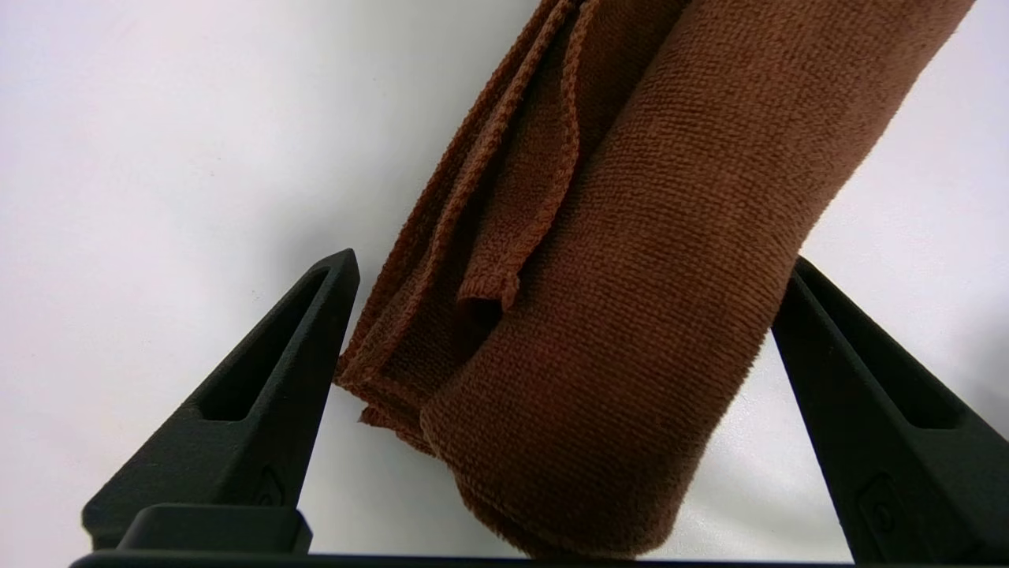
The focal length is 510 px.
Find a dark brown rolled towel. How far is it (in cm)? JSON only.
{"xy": [631, 275], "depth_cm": 8.6}
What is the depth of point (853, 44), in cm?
8.8
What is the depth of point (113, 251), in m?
0.14
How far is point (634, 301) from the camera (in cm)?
8.6
